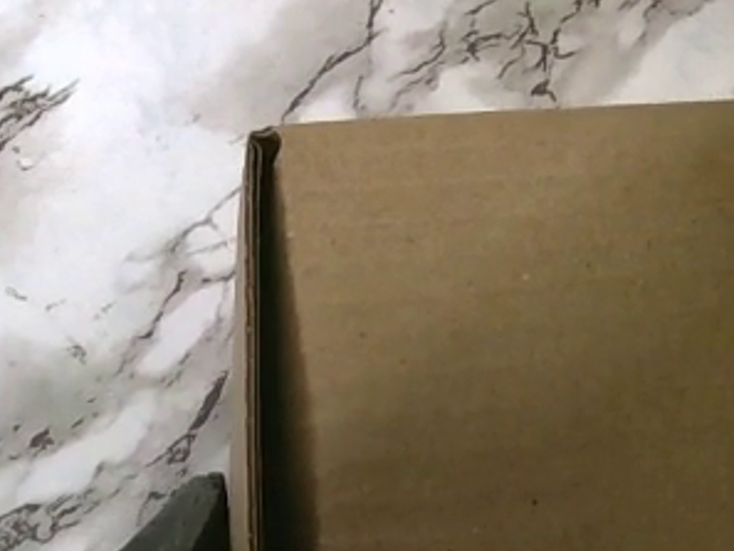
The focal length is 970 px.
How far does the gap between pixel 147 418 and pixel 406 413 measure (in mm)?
105

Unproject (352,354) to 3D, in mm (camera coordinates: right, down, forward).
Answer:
(-2, 8, 93)

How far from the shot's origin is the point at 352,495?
8.9 cm

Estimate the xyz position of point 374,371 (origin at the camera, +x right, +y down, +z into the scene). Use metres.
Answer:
(0.001, 0.009, 0.092)

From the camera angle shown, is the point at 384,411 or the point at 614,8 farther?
the point at 614,8

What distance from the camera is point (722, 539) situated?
9.0 cm

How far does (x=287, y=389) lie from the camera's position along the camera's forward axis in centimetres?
9.5

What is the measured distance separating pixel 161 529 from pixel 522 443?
0.161 ft

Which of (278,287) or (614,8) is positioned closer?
(278,287)

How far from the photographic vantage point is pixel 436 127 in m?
0.102

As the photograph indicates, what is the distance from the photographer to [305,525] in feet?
0.299

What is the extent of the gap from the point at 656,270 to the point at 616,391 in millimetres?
14

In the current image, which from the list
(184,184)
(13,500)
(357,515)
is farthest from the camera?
(184,184)

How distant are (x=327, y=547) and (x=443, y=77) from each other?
15.6 centimetres

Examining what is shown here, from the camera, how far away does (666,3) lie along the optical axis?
244mm

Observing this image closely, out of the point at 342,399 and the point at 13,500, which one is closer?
the point at 342,399

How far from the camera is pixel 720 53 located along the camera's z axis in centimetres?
24.0

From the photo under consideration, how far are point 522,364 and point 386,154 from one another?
25 millimetres

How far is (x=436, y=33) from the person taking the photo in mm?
231

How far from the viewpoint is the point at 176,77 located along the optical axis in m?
0.217

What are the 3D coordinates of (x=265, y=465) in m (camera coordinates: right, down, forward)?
(-0.011, 0.020, 0.099)

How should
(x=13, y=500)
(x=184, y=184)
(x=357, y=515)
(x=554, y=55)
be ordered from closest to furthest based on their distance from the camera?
1. (x=357, y=515)
2. (x=13, y=500)
3. (x=184, y=184)
4. (x=554, y=55)
